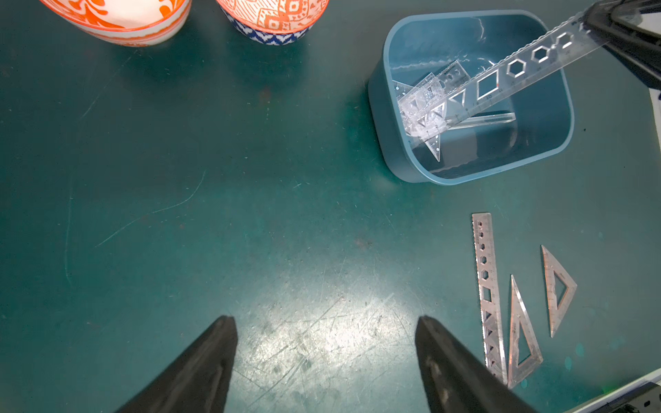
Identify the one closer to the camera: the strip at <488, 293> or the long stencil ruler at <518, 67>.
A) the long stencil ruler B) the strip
A) the long stencil ruler
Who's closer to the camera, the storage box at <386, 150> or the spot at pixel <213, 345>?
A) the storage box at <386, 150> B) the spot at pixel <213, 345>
B) the spot at pixel <213, 345>
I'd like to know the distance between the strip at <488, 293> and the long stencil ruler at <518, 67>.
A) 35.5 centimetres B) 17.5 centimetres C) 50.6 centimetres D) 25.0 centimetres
D) 25.0 centimetres
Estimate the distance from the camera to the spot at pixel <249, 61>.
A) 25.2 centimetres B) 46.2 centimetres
A) 25.2 centimetres
